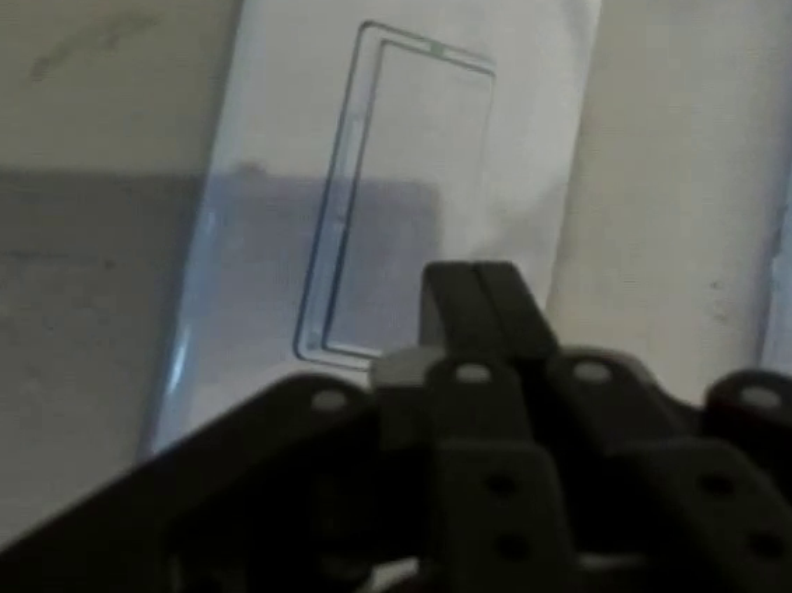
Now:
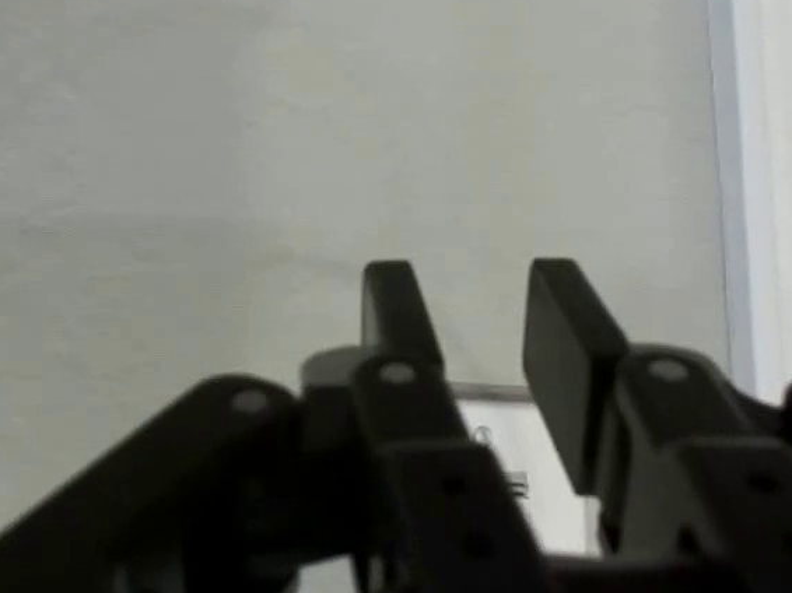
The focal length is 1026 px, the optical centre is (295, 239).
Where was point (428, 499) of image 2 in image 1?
on the gripper
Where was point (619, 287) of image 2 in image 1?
out of view
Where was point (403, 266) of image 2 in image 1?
moved
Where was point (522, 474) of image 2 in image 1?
[500, 46]
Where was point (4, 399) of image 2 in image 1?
out of view
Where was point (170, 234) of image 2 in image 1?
out of view
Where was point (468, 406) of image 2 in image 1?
out of view
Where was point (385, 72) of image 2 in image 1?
out of view
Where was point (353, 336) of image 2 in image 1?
out of view
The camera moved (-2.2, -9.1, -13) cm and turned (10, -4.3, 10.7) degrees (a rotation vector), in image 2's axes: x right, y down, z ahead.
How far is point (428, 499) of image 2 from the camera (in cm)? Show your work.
Same point in image 1: it moves with the camera, so can't triangulate
Depth by eye ≈ 9.6 cm
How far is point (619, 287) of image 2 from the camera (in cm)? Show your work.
Same point in image 1: out of view, so can't triangulate
Depth by eye ≈ 37.5 cm
